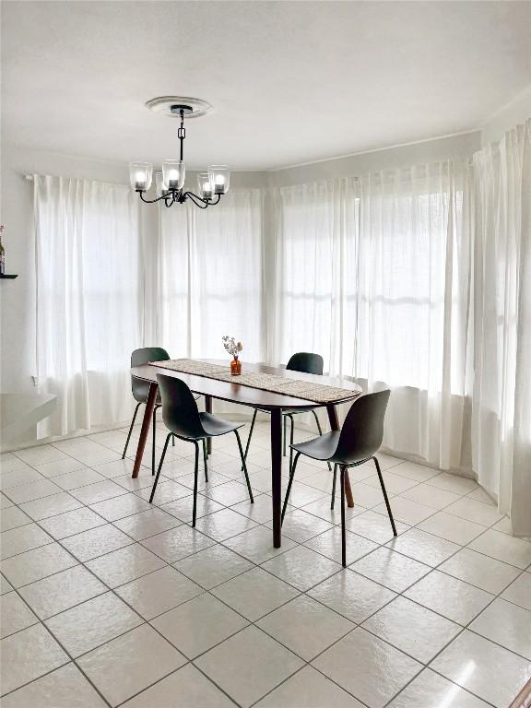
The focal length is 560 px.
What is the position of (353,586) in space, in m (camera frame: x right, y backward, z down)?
(0.42, -2.65, 1.10)

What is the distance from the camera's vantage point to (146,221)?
17.3 feet

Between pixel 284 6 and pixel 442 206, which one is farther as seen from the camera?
pixel 442 206

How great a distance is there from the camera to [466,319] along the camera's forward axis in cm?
395

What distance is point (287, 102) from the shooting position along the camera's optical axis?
3201mm

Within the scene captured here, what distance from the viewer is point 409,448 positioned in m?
4.43

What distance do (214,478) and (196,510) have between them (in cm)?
58

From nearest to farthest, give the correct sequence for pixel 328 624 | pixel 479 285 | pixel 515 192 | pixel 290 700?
pixel 290 700, pixel 328 624, pixel 515 192, pixel 479 285

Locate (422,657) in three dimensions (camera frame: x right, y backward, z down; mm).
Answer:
(604, -2150, 1167)

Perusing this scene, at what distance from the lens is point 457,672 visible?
2074 millimetres

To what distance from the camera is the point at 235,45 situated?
241 cm

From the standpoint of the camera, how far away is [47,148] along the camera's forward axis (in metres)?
4.43

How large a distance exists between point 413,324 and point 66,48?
2.93 metres

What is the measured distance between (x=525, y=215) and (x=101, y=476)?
3.27 metres

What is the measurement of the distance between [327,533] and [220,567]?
0.70 meters

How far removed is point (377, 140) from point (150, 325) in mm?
2648

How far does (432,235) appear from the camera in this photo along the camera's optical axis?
13.4 ft

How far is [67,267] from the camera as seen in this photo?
15.6 ft

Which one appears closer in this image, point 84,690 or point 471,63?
point 84,690

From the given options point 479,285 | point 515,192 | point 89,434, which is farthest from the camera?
point 89,434

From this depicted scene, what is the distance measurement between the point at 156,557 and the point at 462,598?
4.96 feet

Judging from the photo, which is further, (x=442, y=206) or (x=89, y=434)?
(x=89, y=434)

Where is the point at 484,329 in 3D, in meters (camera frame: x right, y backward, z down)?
(1.42, -3.64, -0.16)
